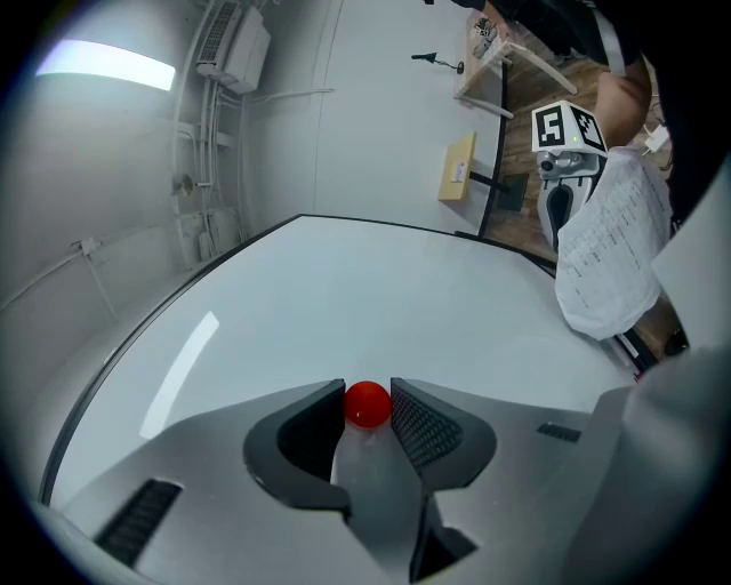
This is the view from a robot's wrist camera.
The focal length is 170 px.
Prompt: distance from camera to pixel [314, 209], in inches?
Response: About 74.1 in.

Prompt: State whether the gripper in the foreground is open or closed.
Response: The gripper is nearly closed, with its jaws on either side of a small red round object.

Prompt: I'd like the distance from the camera to pixel [358, 338]. Report lengths in inches.
Response: About 6.3 in.

Prompt: How far does the camera sit from the spot @ [366, 402], in inches?
Response: About 4.1 in.

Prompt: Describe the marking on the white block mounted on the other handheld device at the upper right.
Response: It has black-and-white square patterns like fiducial markers on its faces.

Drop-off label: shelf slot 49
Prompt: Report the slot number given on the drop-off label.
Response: Slot 49

Prompt: How far does pixel [503, 247] lie from the point of view of this shot, in inches?
Response: About 23.7 in.

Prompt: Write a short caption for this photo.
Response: Gripper view over a white tabletop

